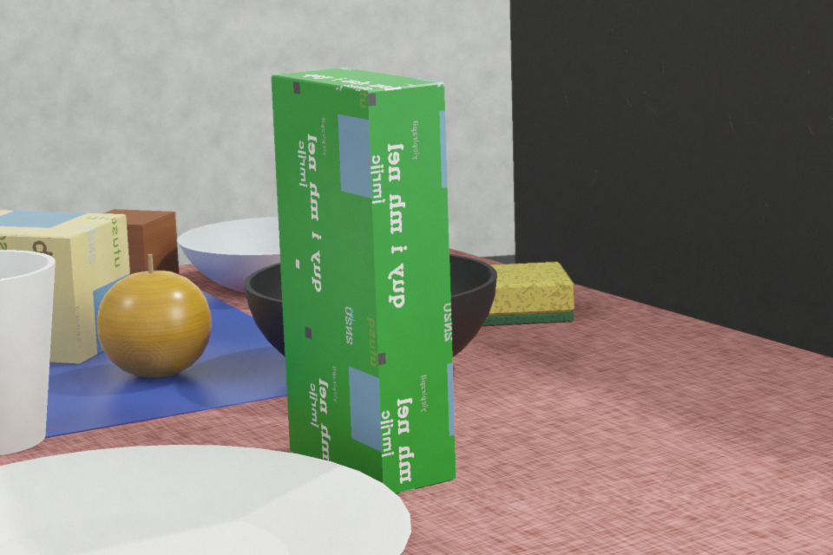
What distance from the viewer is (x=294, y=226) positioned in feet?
2.789

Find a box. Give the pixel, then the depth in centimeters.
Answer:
[366,272], 80.2 centimeters

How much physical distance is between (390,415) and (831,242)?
458mm

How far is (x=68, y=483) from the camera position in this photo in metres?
0.815

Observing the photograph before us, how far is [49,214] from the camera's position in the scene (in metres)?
1.102

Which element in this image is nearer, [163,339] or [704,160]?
[163,339]

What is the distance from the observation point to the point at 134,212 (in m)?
1.247

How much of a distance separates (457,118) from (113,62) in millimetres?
822

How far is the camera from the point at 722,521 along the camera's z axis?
0.777 metres

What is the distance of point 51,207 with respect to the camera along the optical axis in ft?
14.293

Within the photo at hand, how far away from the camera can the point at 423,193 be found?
80.4cm

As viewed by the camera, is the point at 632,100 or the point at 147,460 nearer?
the point at 147,460

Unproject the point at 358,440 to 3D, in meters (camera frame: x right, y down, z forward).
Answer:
(-0.026, 0.073, 0.830)

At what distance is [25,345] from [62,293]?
0.160 meters

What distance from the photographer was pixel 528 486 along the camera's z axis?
2.715 ft

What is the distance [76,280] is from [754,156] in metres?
0.456

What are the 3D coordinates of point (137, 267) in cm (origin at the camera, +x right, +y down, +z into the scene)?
(-18.2, -0.7, 121.3)
